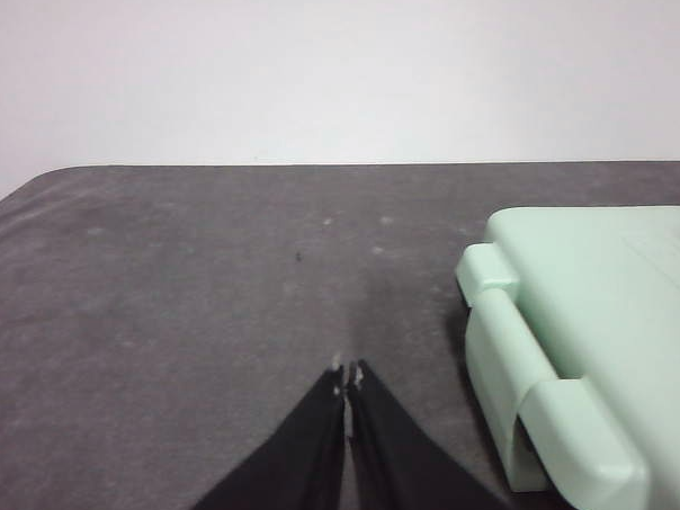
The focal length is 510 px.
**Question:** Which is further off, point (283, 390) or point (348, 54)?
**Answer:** point (348, 54)

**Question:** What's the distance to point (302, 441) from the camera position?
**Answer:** 8.4 cm

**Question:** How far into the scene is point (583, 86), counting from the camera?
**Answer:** 67.9 cm

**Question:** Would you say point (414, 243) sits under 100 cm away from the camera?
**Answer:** yes

